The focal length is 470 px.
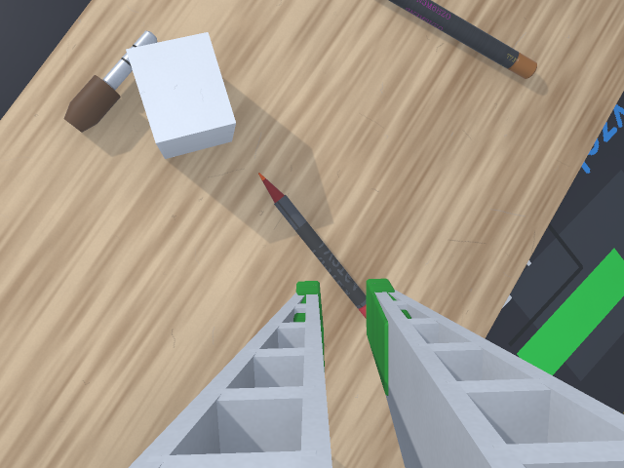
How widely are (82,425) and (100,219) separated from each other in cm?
9.0

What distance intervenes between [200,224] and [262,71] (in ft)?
0.257

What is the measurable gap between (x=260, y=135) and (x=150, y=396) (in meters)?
0.129

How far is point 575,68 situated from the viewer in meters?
0.258

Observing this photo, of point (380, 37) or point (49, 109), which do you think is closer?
point (49, 109)

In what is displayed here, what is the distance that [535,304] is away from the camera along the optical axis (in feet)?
0.830

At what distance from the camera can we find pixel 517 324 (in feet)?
0.822

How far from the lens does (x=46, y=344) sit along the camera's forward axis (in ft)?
0.655

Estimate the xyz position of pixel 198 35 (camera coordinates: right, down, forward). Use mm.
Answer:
(-44, -76, 179)

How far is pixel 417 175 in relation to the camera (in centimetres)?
23.7

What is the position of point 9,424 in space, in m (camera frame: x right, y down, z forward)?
(-0.128, 0.080, 0.197)

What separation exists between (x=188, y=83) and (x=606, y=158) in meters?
0.231

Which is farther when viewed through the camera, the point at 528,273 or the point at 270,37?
the point at 528,273

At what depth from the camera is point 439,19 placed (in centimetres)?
23.1

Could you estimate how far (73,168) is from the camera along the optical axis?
203 millimetres

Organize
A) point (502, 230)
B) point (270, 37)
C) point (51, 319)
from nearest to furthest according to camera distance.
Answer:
point (51, 319) < point (270, 37) < point (502, 230)

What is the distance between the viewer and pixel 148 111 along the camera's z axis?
175 millimetres
